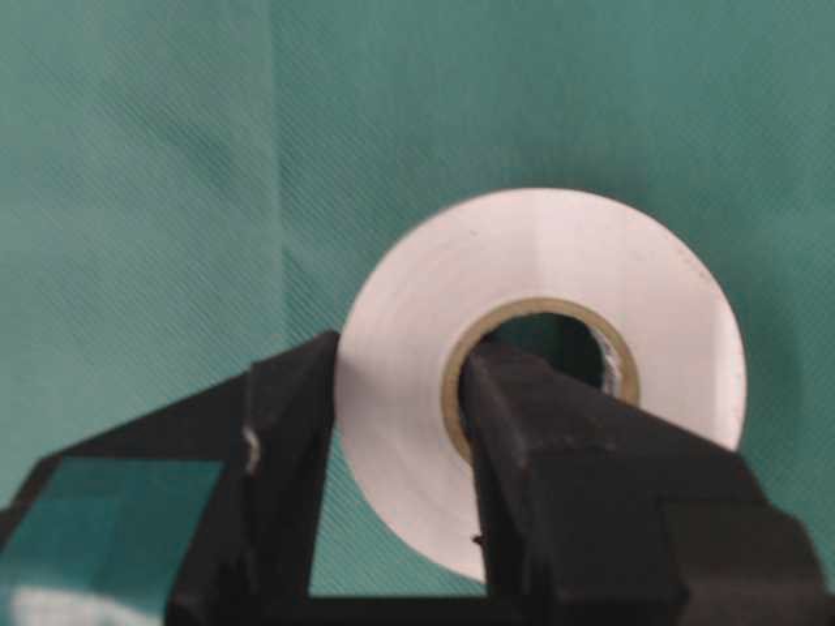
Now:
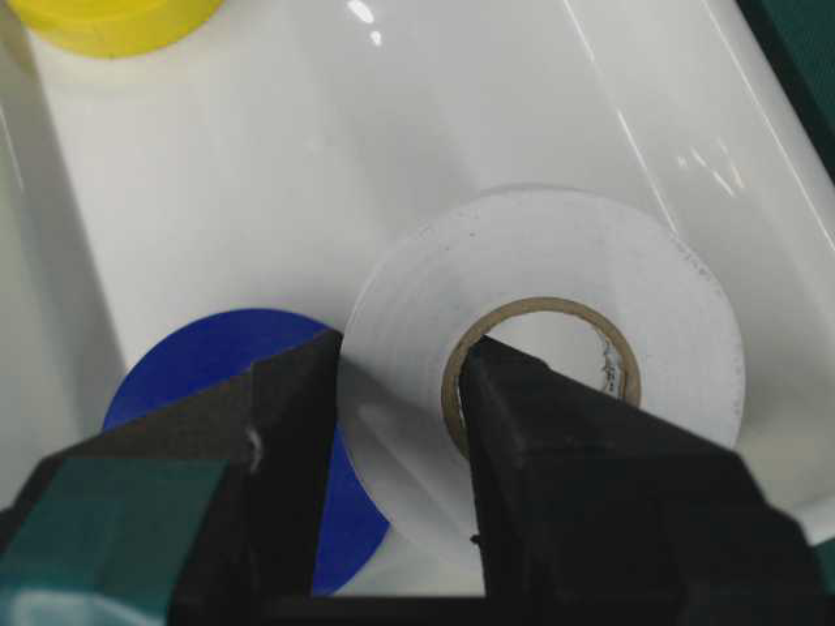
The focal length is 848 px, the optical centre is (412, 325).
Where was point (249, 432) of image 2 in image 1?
on the gripper
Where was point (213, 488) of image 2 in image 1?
on the gripper
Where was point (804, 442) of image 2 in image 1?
out of view
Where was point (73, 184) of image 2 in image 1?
out of view
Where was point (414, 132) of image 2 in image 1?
out of view
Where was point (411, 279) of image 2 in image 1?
moved
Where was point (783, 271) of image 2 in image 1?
out of view
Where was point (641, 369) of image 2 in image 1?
moved
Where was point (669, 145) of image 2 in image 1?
out of view
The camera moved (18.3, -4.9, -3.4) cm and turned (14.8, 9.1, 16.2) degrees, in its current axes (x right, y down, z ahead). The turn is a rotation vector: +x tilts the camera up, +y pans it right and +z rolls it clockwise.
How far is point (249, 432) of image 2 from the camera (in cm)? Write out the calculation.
In image 1: it moves with the camera, so can't triangulate
Depth by eye ≈ 9.8 cm
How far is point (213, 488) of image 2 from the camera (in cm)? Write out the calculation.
In image 1: it moves with the camera, so can't triangulate
Depth by eye ≈ 8.3 cm
